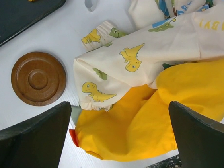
From the camera's point of view, is point x=86, y=147 or the yellow cloth at pixel x=200, y=87 farther away? Tell me briefly.
Answer:
Point x=86, y=147 lies farther out.
I need to know which of point x=202, y=152 and the dinosaur-print cloth at pixel x=141, y=56 is farther from the camera. Tell me briefly.
Answer:
That would be the dinosaur-print cloth at pixel x=141, y=56.
How far does the dinosaur-print cloth at pixel x=141, y=56 sit from the yellow cloth at pixel x=200, y=87 in cm? Tell me briefly.
Answer:
The distance is about 9.2 centimetres.
Please tell me whether point x=179, y=52 or point x=78, y=68 is farther from the camera. Tell me briefly.
Answer:
Point x=78, y=68 lies farther out.
What's the distance to point x=134, y=50 from the camera position in cm? Tell me briefly.
Answer:
The depth is 24.9 centimetres.
How far is point x=215, y=111 from where the picture was taken in cm? Tell me briefly.
Answer:
Its depth is about 22.3 centimetres.
